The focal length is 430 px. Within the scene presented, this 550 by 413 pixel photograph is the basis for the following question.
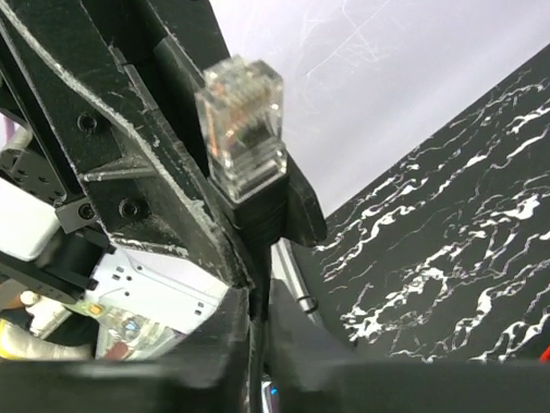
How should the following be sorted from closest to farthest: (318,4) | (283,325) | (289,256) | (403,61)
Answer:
(283,325)
(318,4)
(403,61)
(289,256)

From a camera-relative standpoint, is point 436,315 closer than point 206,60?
No

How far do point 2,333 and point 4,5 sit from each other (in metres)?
1.772

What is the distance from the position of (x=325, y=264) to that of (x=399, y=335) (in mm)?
199

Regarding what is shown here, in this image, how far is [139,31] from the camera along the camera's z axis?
4.96 inches

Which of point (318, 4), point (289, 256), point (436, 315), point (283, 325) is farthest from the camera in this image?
point (289, 256)

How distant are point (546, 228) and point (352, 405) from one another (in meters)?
0.586

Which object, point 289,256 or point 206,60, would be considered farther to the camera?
point 289,256

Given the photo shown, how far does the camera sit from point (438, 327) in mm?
533

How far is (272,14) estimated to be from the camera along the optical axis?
64.7cm

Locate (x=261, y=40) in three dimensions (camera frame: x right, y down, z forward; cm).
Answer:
(-2.0, -25.1, 66.3)

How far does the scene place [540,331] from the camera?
1.503 ft

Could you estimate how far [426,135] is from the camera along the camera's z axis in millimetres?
762

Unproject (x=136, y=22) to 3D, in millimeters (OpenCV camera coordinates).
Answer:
(-40, -54, 126)

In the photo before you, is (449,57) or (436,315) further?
(449,57)

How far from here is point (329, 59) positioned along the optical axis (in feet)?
2.294

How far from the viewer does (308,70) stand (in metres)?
0.702

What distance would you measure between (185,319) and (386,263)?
0.314 meters

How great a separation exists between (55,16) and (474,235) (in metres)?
0.581

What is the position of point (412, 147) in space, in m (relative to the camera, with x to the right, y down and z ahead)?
(0.242, -0.103, 0.766)

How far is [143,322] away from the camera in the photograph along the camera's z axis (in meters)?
0.899

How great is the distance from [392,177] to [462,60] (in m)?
0.228

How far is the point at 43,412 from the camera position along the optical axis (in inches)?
1.20
